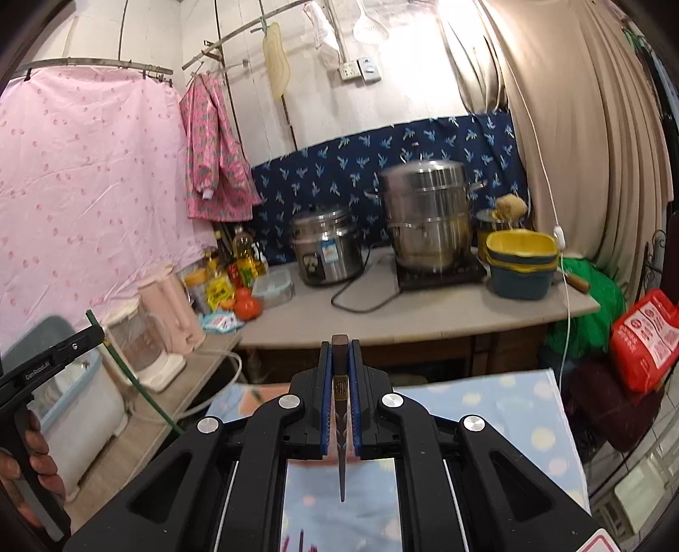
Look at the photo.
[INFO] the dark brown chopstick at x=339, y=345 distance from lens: 4.5in.
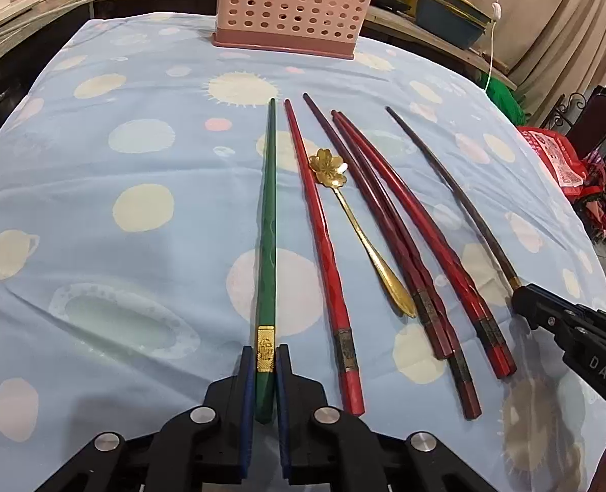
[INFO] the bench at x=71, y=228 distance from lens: 5.4in.
